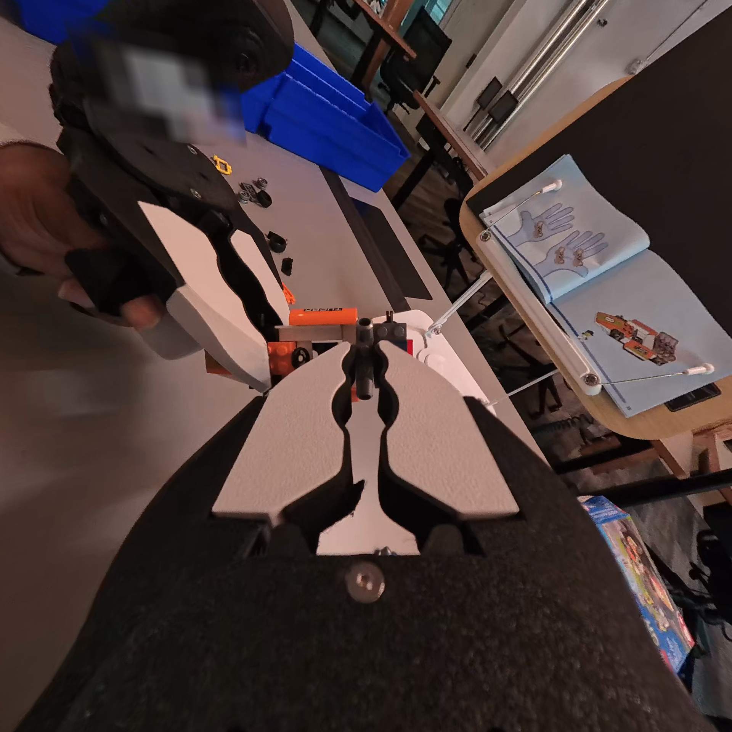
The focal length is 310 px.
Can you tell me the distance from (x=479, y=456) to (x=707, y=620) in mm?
2654

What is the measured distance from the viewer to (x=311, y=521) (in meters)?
0.069

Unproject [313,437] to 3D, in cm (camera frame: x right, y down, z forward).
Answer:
(-1.4, 1.9, 8.1)

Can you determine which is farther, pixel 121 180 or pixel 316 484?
pixel 121 180

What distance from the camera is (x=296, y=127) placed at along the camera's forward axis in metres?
0.530

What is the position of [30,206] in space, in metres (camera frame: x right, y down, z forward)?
(-0.152, -0.072, 0.139)

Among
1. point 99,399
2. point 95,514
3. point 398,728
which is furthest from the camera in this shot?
point 99,399

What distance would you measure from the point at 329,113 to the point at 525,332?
3078mm

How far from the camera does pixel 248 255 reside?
0.172 m

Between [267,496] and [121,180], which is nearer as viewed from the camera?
[267,496]

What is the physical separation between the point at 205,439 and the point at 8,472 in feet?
0.323

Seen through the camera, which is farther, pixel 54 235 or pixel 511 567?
pixel 54 235

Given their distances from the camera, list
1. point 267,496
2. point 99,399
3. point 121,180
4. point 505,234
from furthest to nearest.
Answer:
point 505,234 → point 99,399 → point 121,180 → point 267,496

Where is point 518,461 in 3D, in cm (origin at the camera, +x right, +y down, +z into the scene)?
(3.7, 2.3, 7.4)

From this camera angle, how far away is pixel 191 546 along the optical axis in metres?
0.058

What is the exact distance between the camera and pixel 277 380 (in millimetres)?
155

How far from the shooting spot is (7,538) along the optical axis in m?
0.156

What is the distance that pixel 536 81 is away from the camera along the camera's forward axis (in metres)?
3.932

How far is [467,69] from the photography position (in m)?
4.129

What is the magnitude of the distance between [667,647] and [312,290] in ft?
1.994

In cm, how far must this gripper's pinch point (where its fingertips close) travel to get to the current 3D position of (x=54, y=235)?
15.6

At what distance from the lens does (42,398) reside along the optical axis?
19.2cm

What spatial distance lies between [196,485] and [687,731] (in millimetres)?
86

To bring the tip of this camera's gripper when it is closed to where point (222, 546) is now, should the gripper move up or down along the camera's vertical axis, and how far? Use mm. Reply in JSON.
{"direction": "down", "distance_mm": 42}

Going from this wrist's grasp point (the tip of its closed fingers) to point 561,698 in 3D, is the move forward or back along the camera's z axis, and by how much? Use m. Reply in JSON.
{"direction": "back", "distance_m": 0.106}

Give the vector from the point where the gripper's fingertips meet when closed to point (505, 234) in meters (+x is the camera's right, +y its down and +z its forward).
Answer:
(0.157, -0.139, 0.201)

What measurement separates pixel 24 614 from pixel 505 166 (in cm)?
54.0
